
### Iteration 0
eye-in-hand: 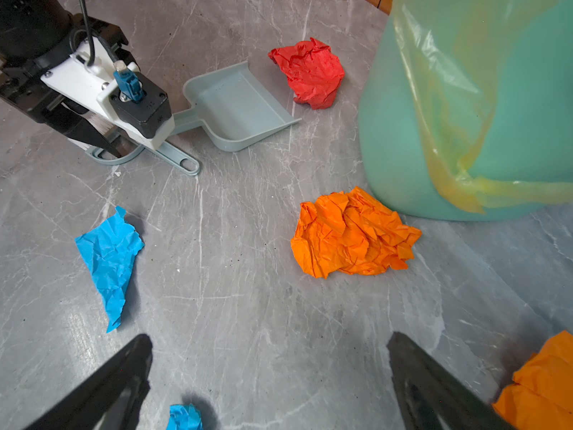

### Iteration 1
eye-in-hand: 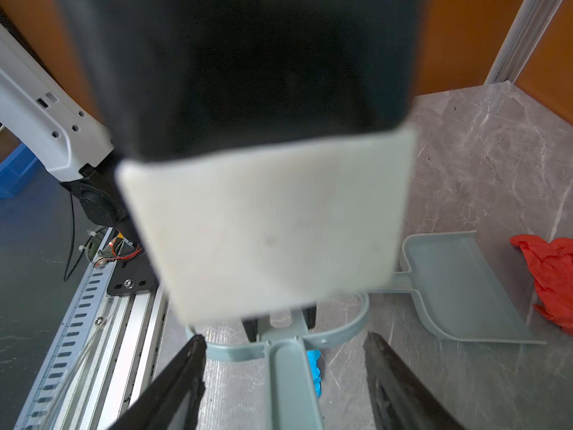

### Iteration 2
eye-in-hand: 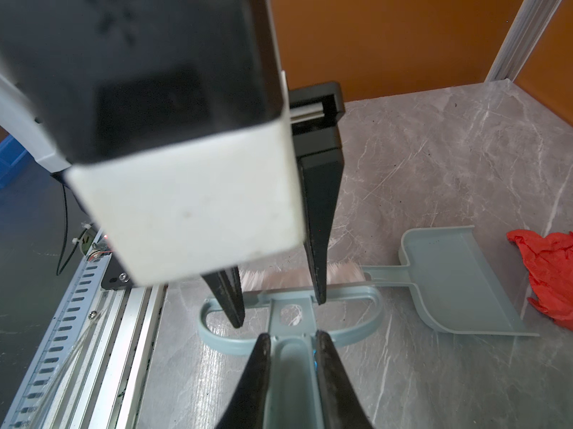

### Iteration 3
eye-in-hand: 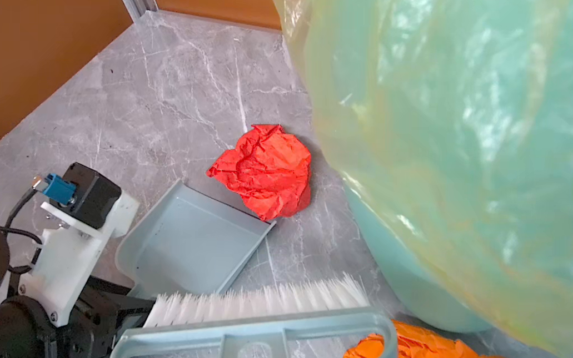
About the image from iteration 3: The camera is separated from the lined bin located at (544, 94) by 7 centimeters.
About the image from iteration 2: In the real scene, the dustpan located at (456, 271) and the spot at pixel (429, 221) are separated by 7 centimeters, point to point.
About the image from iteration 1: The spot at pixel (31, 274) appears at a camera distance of 38 centimeters.
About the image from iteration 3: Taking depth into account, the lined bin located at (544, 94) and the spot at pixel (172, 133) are 45 centimeters apart.
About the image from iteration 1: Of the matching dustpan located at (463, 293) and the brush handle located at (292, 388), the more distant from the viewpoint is the matching dustpan.
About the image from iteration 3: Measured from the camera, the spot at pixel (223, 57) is 56 centimeters away.
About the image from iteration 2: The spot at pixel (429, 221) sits 35 centimeters from the camera.
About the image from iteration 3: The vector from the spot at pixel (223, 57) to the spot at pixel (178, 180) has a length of 22 centimeters.
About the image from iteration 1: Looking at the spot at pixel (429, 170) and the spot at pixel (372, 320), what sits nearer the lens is the spot at pixel (372, 320).
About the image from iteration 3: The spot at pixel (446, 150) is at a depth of 8 centimeters.
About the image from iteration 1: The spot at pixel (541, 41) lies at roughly 50 centimeters from the camera.
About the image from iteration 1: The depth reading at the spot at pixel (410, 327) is 28 centimeters.
